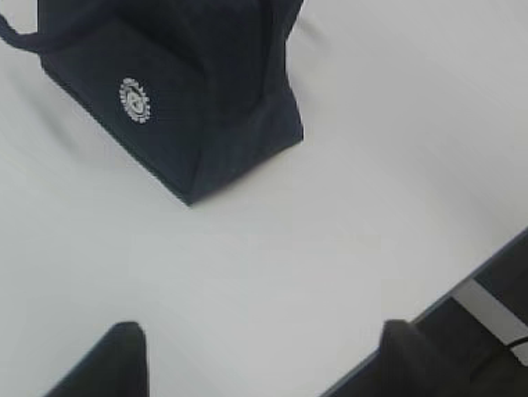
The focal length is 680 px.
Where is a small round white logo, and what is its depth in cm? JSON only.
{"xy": [135, 102], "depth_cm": 49.2}
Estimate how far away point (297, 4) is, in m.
0.449
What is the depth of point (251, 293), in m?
0.471
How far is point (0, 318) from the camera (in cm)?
45.5
